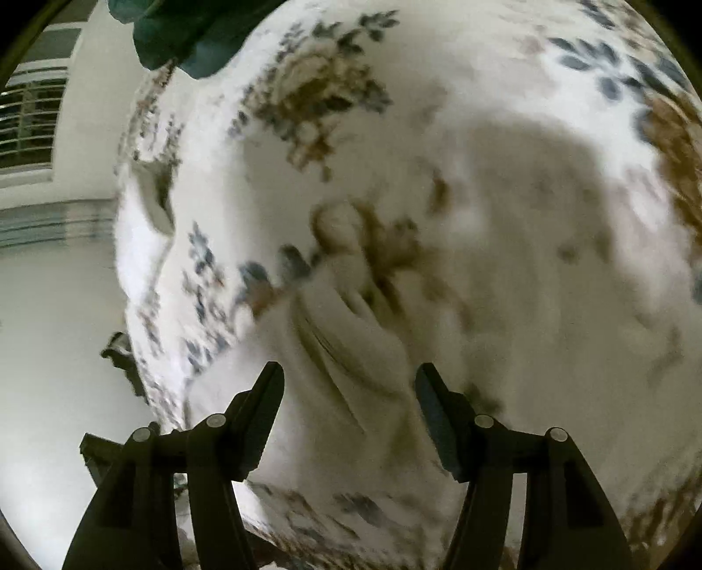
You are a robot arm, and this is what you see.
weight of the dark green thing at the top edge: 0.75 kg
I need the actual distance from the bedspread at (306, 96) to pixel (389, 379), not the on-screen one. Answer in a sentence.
Between the bedspread at (306, 96) and pixel (389, 379), the distance is 27.3 centimeters.
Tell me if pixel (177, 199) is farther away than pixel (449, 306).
yes
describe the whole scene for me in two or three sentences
a crumpled, plain pale cloth lies on a large off-white fabric printed with brown and blue-grey flowers, with two black gripper fingers reaching in from the bottom. something dark green pokes in at the top, and a smaller white cloth sits off to the left. the view is tilted, with a pale wall and what looks like a window with slats along the left side.
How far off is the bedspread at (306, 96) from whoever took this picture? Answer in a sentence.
The camera sees the bedspread at (306, 96) at a depth of 21.8 centimeters.
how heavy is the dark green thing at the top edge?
it weighs 0.75 kg.
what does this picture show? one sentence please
a black two-fingered gripper is over a bunched-up pale cloth on a floral fabric surface.
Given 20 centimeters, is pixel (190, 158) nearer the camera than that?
no
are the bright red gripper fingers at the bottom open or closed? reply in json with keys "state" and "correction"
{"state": "open", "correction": "the gripper fingers are black, not bright red"}
